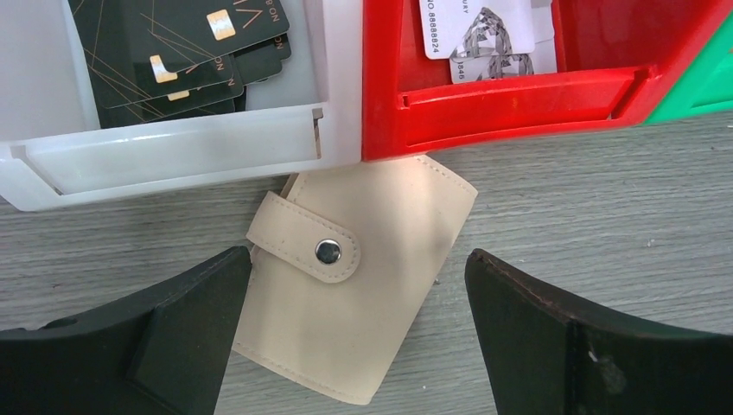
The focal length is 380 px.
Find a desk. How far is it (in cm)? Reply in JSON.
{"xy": [561, 200], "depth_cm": 18.6}
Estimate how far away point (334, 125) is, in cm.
12.6
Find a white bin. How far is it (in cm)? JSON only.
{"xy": [173, 147], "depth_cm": 12.2}
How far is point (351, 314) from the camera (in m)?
0.151
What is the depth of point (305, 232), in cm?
14.4
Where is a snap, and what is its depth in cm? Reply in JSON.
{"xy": [327, 252], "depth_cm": 14.4}
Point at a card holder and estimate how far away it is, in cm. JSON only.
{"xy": [346, 294], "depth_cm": 15.0}
